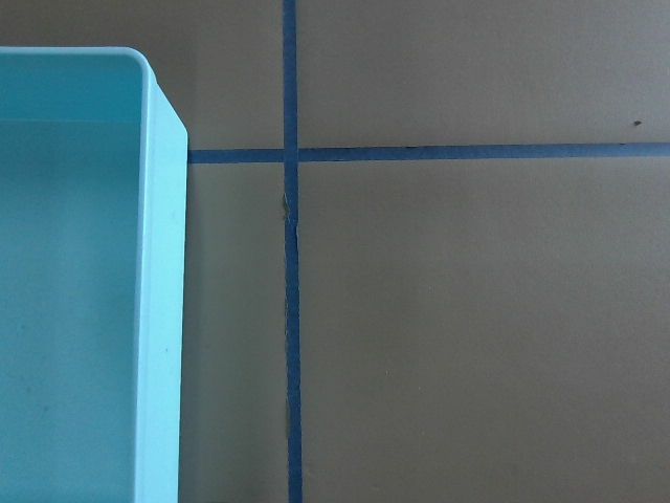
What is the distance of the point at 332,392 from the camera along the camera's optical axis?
1.177 feet

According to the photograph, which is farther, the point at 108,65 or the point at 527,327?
the point at 527,327

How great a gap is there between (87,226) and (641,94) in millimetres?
430

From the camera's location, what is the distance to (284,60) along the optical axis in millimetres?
366

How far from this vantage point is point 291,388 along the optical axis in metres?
0.358

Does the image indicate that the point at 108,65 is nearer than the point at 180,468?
Yes

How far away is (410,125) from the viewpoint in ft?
1.202

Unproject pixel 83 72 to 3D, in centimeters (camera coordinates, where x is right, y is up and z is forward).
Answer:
(-15.0, 10.5, 28.7)

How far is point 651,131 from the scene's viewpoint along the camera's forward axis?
0.370m

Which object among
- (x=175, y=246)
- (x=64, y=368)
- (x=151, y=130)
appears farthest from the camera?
(x=64, y=368)

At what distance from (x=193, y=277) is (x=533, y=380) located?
0.265m

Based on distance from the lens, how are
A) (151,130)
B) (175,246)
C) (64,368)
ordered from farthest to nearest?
(64,368) → (175,246) → (151,130)

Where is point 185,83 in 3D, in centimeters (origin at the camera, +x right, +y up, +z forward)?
(-11.3, 12.5, 36.4)

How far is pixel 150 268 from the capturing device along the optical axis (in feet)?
0.881

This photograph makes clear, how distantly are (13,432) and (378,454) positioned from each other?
266 mm

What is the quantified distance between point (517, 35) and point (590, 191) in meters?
0.132

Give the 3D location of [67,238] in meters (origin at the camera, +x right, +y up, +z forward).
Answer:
(-0.197, 0.008, 0.355)

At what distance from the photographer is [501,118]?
0.368m

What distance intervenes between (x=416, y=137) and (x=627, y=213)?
0.561ft

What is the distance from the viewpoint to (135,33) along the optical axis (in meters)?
0.364

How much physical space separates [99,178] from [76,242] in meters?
0.050

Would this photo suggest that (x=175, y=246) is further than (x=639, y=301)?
No

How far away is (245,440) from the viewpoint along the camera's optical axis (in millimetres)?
356
